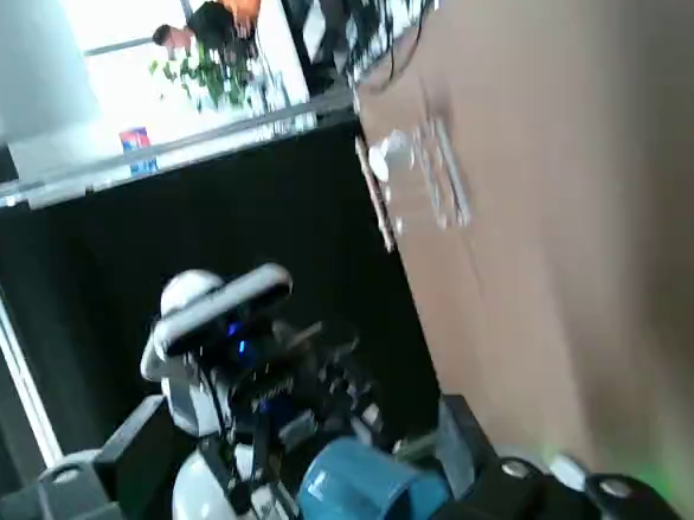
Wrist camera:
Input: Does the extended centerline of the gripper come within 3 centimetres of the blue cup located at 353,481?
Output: no
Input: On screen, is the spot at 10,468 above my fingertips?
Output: no
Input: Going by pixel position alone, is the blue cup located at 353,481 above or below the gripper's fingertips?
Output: below
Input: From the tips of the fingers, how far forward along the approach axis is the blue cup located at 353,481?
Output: 2.6 centimetres
